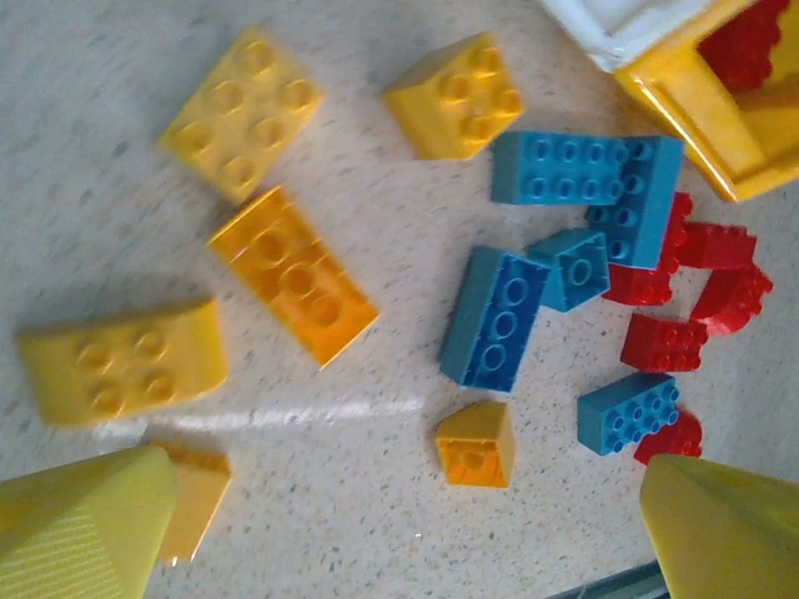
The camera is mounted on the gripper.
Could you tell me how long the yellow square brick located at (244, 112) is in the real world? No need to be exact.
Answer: about 0.05 meters
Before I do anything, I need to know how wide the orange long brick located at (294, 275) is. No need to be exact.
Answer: about 0.03 meters
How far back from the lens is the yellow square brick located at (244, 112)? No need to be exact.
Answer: about 0.15 meters
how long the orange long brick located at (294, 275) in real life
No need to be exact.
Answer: about 0.06 meters
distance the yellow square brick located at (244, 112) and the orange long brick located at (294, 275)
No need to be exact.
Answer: about 0.06 meters
